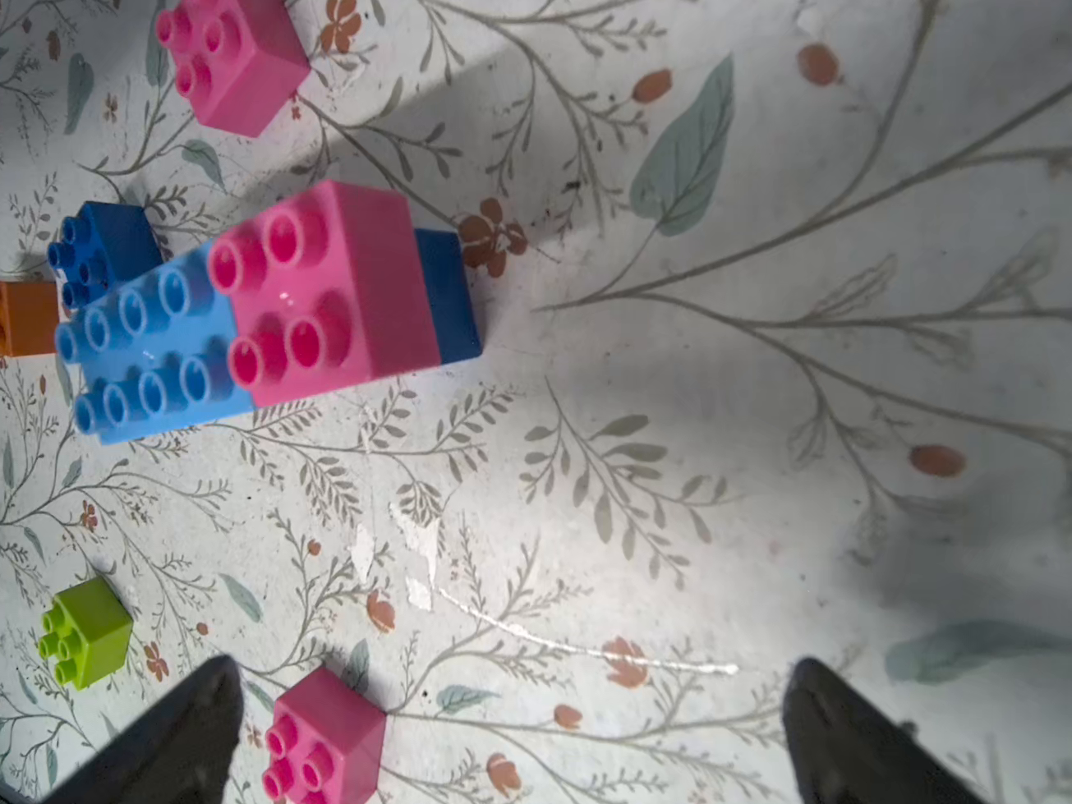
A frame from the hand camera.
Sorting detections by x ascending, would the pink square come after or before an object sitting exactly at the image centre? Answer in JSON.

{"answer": "before"}

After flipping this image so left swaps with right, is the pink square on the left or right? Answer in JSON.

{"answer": "right"}

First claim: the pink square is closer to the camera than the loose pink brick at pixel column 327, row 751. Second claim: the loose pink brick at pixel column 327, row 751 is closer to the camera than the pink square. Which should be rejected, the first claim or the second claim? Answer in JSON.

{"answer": "the second claim"}

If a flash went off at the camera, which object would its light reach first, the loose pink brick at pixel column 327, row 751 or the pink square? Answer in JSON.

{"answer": "the pink square"}

